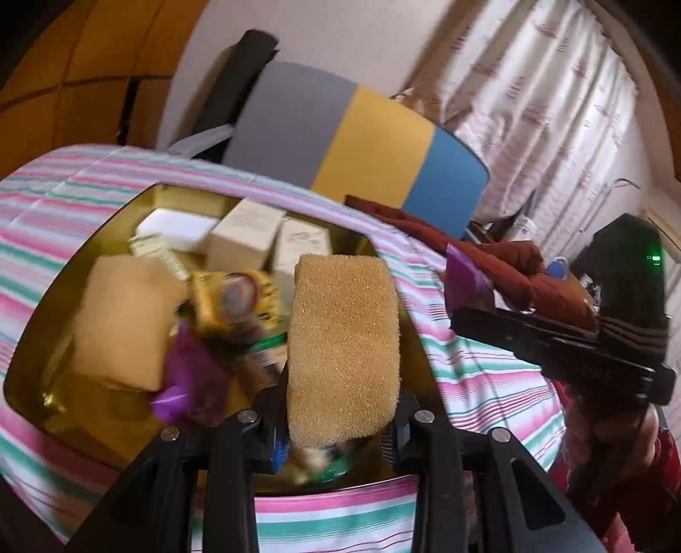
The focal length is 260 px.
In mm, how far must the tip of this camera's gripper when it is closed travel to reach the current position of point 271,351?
67

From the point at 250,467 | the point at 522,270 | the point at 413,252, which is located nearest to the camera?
the point at 250,467

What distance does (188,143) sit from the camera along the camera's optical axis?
524 millimetres

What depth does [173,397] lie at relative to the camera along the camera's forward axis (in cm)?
10.5

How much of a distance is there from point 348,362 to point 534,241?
1877mm

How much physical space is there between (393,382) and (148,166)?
1.682ft

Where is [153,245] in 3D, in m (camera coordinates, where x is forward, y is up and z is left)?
(0.177, 0.043, 0.151)

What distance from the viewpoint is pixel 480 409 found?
0.823 ft

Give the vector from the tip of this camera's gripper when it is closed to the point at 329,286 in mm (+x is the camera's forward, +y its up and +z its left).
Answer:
(-41, 39, 2)

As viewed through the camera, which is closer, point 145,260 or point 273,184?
point 145,260

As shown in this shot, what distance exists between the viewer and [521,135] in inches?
36.71

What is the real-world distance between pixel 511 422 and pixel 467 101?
50.37 inches

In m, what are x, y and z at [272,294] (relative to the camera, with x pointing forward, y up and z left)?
(0.189, 0.002, 0.046)

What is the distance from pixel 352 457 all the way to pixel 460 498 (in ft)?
0.381

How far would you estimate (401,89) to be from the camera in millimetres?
939

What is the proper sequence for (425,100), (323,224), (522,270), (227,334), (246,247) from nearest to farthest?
(227,334), (246,247), (323,224), (522,270), (425,100)

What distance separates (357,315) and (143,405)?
0.489 ft

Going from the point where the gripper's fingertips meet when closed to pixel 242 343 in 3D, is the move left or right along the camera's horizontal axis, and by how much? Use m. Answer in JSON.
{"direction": "left", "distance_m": 0.065}

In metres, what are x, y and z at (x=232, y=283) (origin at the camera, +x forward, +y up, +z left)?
(0.165, 0.009, 0.068)

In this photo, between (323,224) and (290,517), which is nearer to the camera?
(290,517)

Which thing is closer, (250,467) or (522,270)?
(250,467)

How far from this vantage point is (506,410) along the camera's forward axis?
0.872 feet

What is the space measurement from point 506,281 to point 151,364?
0.694 meters

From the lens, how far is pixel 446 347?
32.0 cm

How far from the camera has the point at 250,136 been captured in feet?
2.702

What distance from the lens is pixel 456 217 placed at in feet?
3.628

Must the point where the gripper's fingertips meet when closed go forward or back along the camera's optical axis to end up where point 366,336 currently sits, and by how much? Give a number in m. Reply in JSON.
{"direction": "back", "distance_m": 0.049}
